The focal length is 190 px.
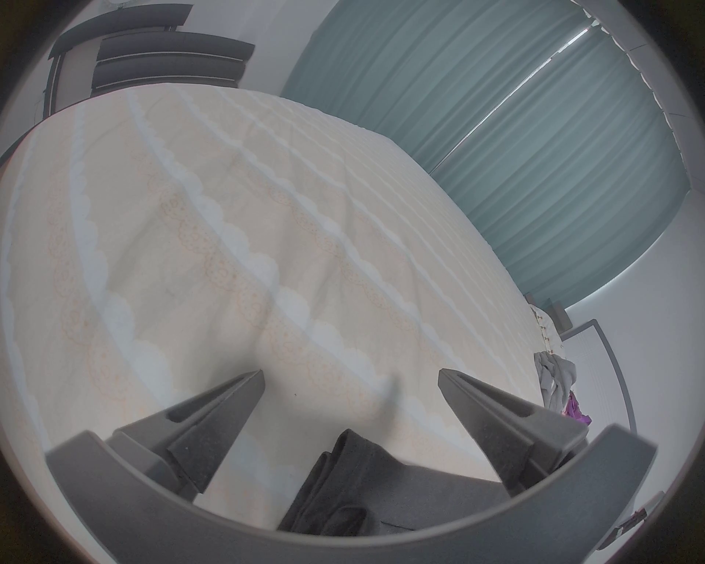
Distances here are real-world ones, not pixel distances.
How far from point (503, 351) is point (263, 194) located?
17.11 inches

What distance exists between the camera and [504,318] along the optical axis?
1.265 feet

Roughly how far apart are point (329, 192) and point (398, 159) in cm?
60.9

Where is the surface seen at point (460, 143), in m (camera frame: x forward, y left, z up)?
(1.038, -0.771, 0.978)

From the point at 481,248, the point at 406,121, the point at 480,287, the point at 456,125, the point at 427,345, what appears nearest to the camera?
the point at 427,345

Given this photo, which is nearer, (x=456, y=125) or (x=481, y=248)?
(x=481, y=248)

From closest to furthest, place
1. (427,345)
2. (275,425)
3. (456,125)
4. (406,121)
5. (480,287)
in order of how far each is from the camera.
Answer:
(275,425)
(427,345)
(480,287)
(456,125)
(406,121)

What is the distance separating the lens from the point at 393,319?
155 millimetres

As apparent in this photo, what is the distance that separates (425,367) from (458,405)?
83 millimetres

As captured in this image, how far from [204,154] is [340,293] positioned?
17.7 cm

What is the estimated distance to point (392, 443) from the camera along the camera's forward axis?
0.096 meters

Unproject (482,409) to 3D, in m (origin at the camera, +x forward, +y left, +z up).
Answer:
(0.052, -0.048, -0.047)

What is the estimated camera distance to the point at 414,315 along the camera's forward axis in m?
0.175

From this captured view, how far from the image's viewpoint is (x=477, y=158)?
103.6cm

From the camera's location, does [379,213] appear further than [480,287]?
No

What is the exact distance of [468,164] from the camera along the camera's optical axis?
3.568 feet

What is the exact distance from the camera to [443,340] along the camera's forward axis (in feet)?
0.600

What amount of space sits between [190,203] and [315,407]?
0.149m

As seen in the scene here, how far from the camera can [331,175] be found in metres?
0.227

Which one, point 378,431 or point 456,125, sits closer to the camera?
point 378,431

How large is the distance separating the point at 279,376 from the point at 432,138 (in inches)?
63.97

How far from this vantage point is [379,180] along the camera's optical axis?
1.070ft

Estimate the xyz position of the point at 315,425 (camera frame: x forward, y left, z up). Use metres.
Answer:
(0.082, 0.019, -0.073)
